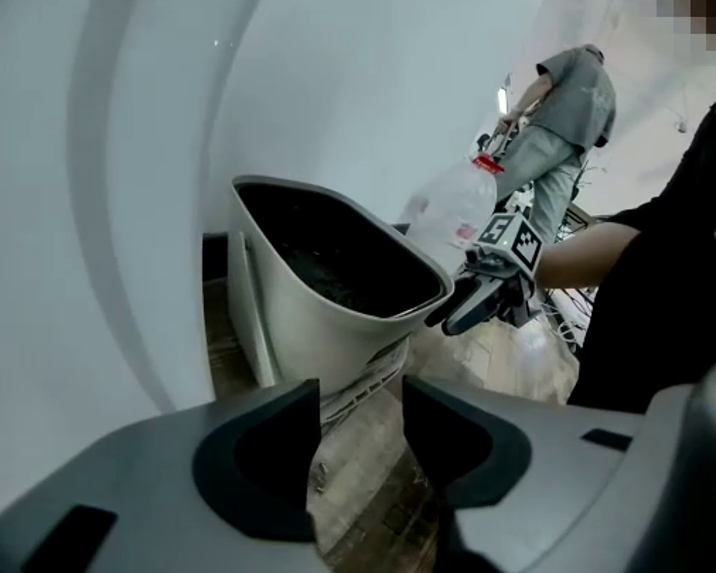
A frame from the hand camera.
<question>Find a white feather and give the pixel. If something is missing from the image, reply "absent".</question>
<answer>absent</answer>
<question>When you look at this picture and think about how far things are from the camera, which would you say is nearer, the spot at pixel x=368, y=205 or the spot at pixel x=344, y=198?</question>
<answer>the spot at pixel x=344, y=198</answer>
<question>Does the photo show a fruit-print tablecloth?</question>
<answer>no</answer>
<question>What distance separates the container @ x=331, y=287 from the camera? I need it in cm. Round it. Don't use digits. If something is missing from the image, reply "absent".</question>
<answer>twenty-eight centimetres</answer>
